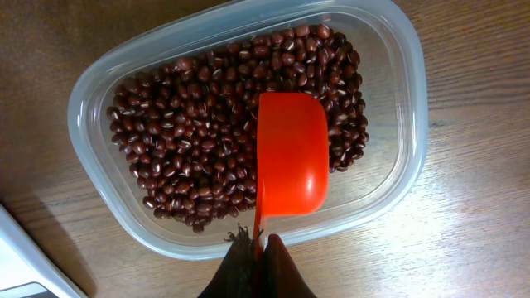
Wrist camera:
Distance from the claw tips to the container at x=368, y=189 is estimated at six inches.
